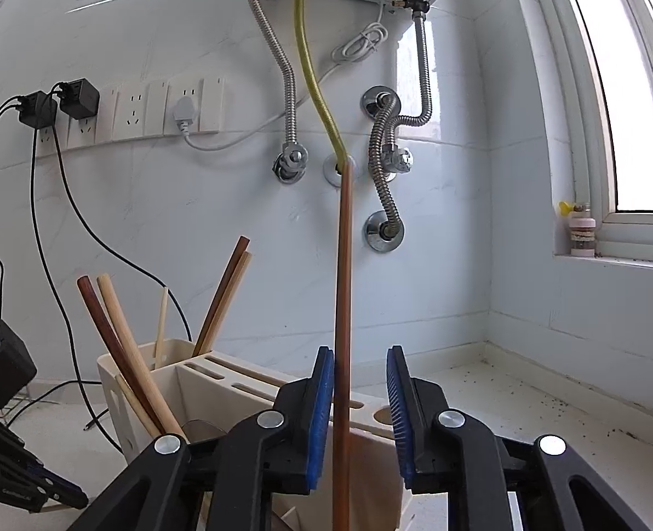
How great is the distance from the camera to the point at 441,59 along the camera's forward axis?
50.4cm

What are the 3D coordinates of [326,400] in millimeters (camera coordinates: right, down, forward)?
(-1, 39, 91)

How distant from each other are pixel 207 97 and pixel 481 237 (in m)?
0.504

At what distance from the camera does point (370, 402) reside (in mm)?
145

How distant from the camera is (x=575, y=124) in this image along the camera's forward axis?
0.396 meters

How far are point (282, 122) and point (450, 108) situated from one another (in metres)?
0.294

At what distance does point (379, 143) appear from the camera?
16.13 inches

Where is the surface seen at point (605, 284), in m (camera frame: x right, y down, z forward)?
(0.359, 0.022, 0.325)

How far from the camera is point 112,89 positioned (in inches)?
15.01

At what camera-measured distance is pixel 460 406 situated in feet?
1.368

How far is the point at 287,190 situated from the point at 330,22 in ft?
0.990

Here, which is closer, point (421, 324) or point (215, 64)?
point (215, 64)

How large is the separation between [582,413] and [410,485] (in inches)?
17.59

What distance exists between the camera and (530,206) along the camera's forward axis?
1.504 feet

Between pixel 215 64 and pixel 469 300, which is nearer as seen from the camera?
pixel 215 64

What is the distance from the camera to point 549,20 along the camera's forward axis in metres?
0.382
